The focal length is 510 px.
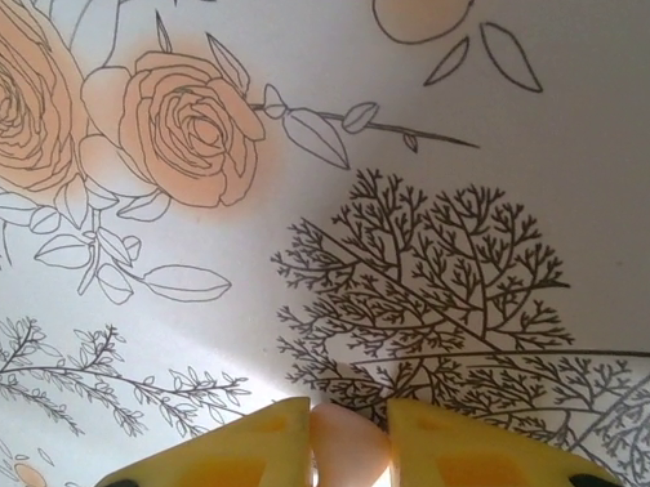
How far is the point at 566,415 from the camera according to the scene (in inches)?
3.11

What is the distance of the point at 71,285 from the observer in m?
0.113

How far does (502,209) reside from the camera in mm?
68

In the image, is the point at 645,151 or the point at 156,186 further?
the point at 156,186

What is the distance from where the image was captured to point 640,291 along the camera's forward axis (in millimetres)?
66

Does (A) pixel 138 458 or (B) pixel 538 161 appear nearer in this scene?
(B) pixel 538 161

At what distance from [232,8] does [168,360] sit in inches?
2.94

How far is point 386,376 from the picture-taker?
0.090 meters

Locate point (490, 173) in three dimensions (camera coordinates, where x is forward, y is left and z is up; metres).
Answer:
(0.067, -0.022, 0.009)

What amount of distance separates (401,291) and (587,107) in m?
0.038

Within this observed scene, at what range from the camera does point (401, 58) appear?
0.064 m

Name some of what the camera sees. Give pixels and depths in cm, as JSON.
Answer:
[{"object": "tiny salmon-pink earbud", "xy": [348, 448], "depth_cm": 9.0}]

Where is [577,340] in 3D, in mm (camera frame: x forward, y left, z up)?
(73, -37, -14)

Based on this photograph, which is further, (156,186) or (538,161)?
(156,186)

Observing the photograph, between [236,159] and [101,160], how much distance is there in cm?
2.9

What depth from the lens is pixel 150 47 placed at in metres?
0.078

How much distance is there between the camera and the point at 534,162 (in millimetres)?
64

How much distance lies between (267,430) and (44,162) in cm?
6.7
